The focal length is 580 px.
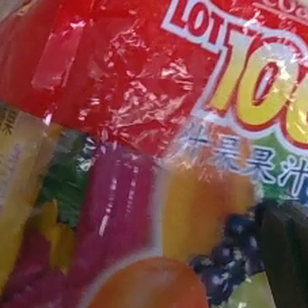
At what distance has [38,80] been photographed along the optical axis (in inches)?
4.78

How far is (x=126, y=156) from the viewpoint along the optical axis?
0.13 meters

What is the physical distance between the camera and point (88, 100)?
12.5cm

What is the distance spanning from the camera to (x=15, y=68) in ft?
0.41

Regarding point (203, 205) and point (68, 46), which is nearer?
point (68, 46)

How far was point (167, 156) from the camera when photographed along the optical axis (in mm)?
136

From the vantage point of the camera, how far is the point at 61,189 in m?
0.13

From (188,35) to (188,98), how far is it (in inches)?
0.56

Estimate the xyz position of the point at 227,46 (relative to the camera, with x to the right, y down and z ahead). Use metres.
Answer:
(0.017, -0.025, 0.135)

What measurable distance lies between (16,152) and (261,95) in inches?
2.35

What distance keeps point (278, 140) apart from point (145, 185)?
0.04 meters

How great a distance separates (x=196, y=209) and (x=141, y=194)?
0.01m

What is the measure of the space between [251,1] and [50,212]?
67 mm

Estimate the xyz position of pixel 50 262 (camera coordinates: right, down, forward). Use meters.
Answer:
(-0.023, 0.024, 0.132)

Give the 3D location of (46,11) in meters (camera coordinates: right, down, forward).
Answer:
(-0.023, -0.030, 0.122)

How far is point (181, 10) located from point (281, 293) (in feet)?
0.23

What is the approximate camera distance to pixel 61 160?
0.13 meters

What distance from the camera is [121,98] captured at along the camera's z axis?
0.417 ft

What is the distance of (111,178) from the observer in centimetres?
13.1
